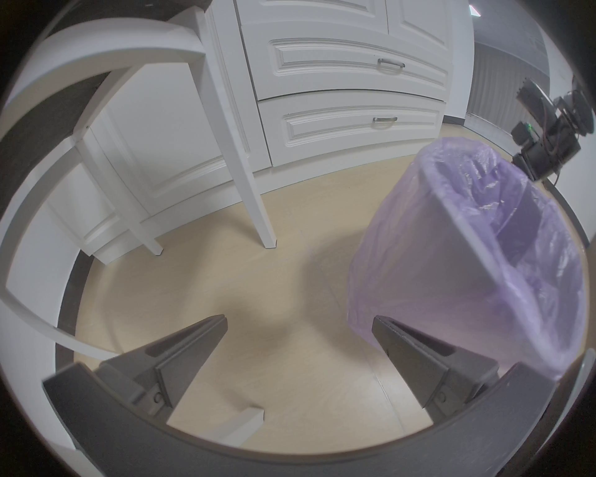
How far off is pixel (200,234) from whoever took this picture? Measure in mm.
428 mm.

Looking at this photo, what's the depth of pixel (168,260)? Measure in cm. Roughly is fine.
38 cm.

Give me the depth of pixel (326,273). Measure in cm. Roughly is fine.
31 cm.

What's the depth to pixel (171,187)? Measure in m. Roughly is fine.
0.36 m.

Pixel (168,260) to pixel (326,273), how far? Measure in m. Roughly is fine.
0.43 m.

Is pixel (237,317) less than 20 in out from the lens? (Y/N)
Y.

